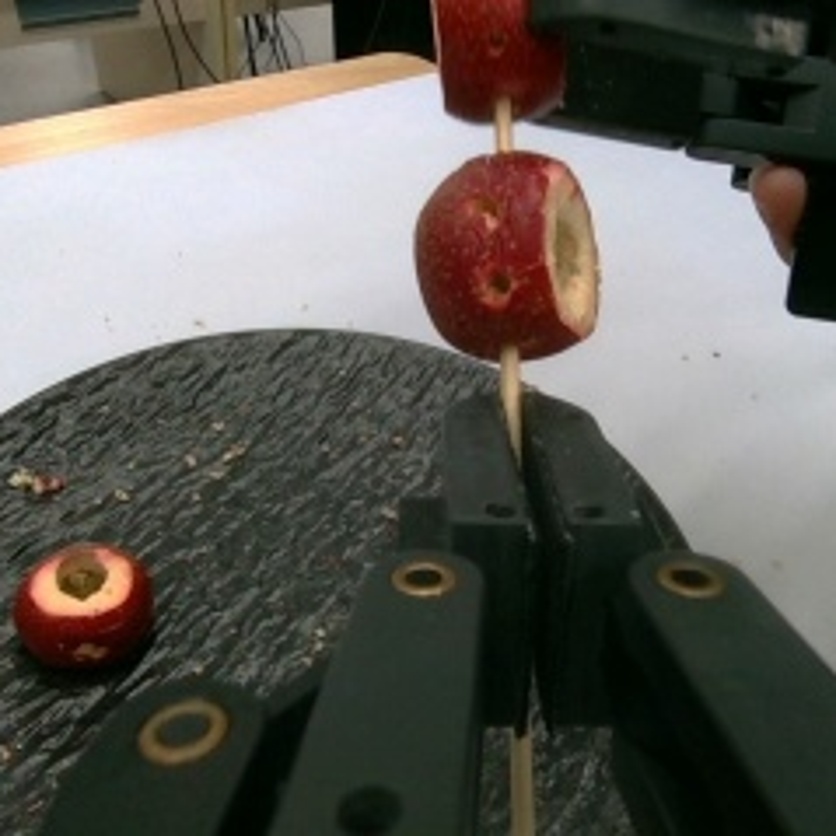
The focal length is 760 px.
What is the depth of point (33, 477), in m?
0.205
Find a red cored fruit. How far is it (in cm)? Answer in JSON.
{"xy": [85, 599], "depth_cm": 16.9}
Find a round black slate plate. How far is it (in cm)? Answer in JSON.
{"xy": [239, 445], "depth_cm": 23.0}
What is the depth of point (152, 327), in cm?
28.7
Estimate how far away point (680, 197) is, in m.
0.423
